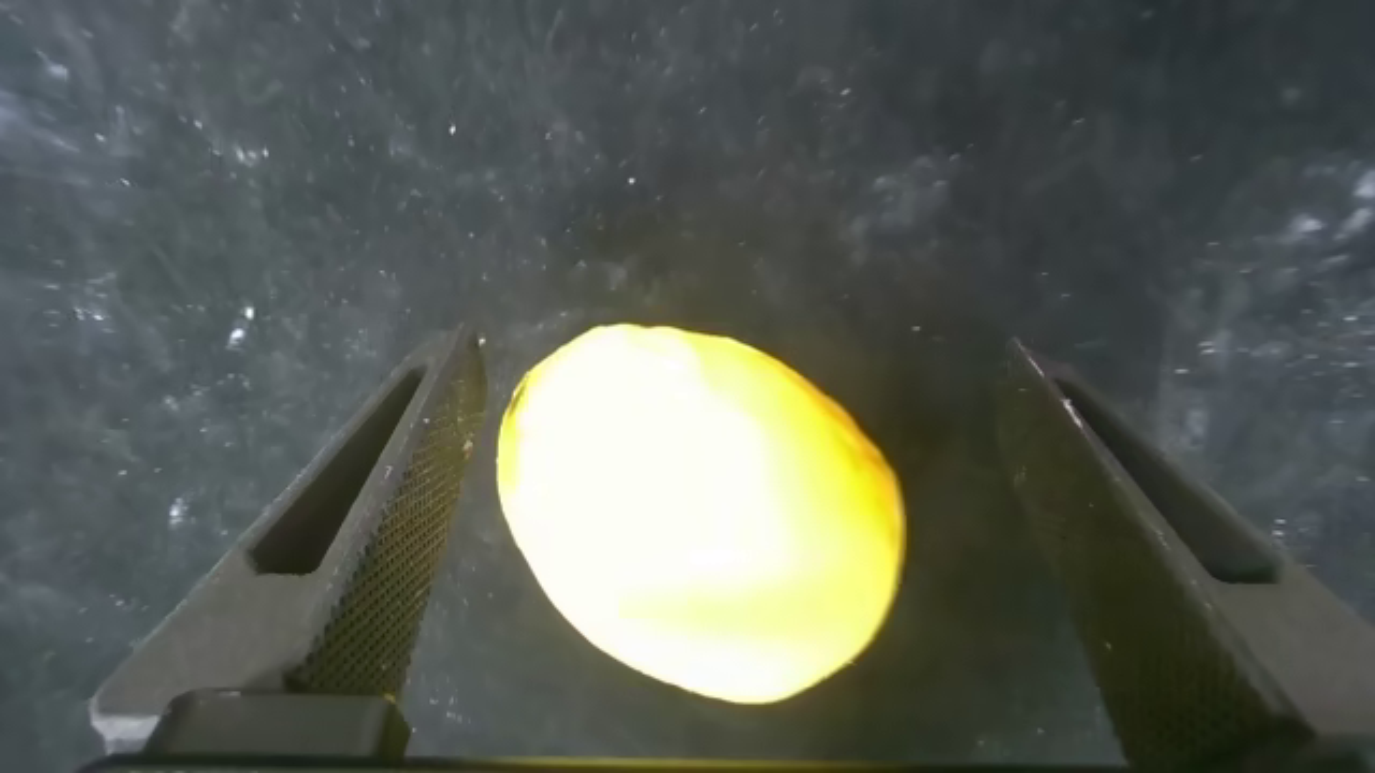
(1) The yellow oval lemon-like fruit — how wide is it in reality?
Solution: 0.075 m
